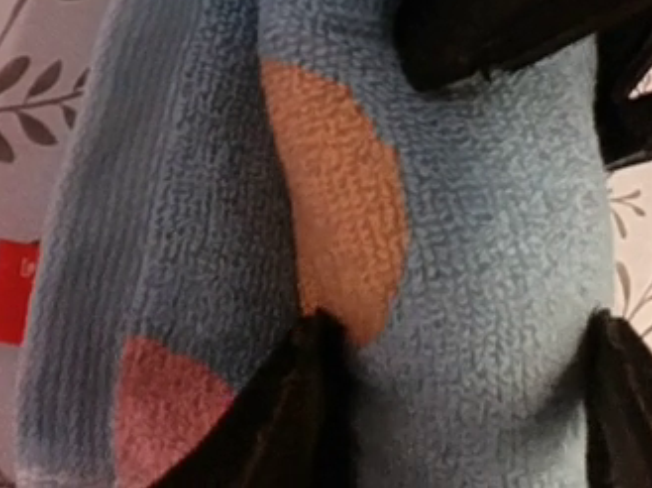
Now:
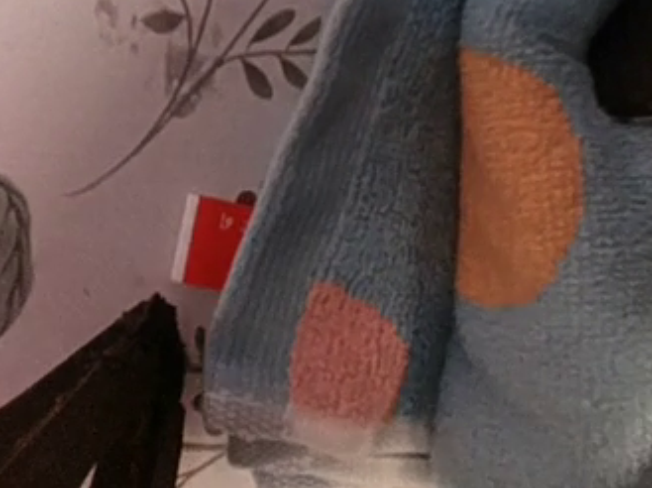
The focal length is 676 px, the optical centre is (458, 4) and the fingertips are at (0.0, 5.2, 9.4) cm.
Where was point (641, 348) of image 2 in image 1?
[492, 394]
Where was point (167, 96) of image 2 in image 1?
out of view
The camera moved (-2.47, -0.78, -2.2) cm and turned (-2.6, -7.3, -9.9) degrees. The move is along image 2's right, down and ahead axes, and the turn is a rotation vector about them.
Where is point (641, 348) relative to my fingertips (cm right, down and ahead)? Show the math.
In image 1: (492, 394)
Lens distortion: too large to triangulate
Depth by eye ≈ 8.7 cm
Right of the camera ≈ 2.6 cm
Down from the camera ≈ 5.0 cm
Offset = (right, down, depth) - fingertips = (2.6, 5.0, 8.7) - (0.0, 5.2, 9.4) = (2.6, -0.2, -0.7) cm
Between the fingers? maybe
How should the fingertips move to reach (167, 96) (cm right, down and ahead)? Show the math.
In image 1: out of view, so can't triangulate
Depth by eye ≈ 10.5 cm
Right of the camera ≈ -4.9 cm
Down from the camera ≈ 1.5 cm
Offset = (right, down, depth) - fingertips = (-4.9, 1.5, 10.5) - (0.0, 5.2, 9.4) = (-4.9, -3.7, 1.1) cm
Between the fingers? no
